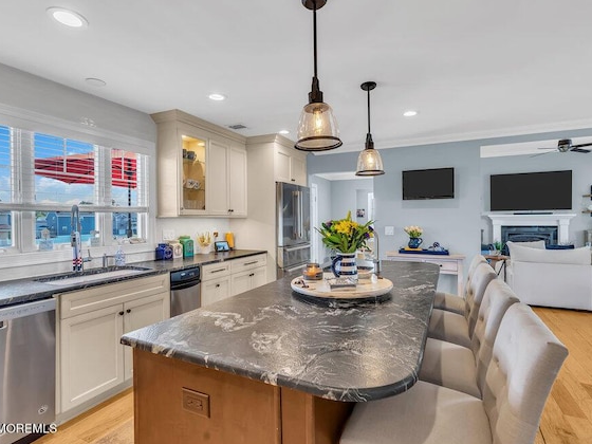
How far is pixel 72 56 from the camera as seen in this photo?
2.18 metres

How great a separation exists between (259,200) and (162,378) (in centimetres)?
333

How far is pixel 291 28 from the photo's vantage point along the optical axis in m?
1.93

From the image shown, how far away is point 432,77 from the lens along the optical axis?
105 inches

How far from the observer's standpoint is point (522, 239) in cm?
765

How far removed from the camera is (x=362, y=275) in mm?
2159

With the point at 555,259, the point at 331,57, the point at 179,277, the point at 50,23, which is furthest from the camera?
the point at 555,259

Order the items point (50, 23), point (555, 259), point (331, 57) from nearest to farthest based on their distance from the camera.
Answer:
point (50, 23), point (331, 57), point (555, 259)

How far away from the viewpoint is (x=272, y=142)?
434 cm

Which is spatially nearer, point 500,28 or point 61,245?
point 500,28

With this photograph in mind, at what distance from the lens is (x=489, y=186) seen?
782 centimetres

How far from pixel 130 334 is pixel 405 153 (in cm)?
457

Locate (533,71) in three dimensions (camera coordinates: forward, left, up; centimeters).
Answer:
(258, -184, 117)

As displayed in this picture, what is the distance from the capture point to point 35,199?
2.47 m

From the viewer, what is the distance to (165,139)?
3.45m

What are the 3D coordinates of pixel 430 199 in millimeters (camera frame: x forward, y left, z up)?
(4791, -1950, 330)

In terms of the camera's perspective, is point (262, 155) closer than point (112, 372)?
No

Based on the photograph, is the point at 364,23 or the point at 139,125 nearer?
the point at 364,23

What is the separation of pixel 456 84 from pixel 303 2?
69.5 inches

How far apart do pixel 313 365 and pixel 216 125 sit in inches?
134

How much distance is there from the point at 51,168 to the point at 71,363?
1510 millimetres

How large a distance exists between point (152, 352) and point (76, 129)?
240 centimetres

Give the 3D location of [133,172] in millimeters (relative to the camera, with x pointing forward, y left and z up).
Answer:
(3267, 1627, 493)
